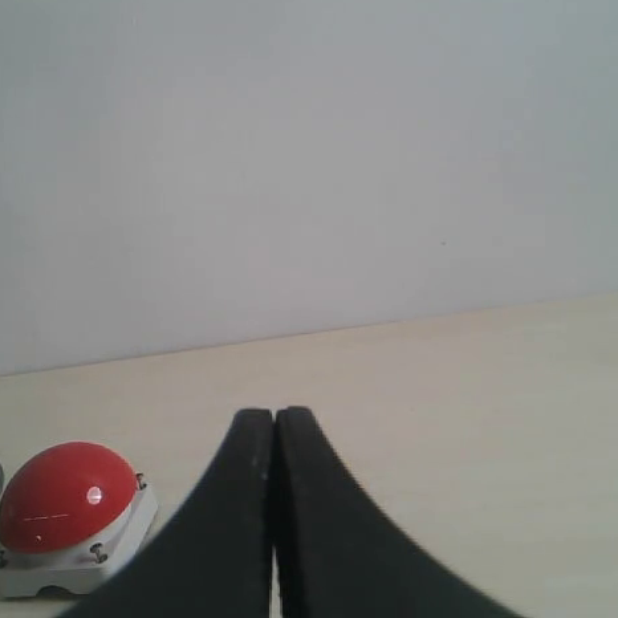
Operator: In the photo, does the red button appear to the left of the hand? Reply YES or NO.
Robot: YES
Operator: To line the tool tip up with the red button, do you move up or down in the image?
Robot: Down
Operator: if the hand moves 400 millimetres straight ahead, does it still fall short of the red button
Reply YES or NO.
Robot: NO
